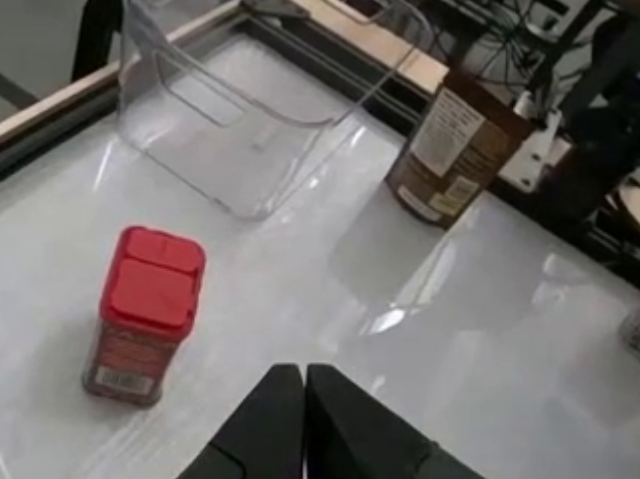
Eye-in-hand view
1. Could you estimate how far the lone red container is from the camera? I need it in m.
Approximately 0.311 meters
2. Would you say the point at 552,163 or the point at 500,461 is farther from the camera?
The point at 552,163
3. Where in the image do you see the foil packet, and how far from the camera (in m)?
No foil packet visible
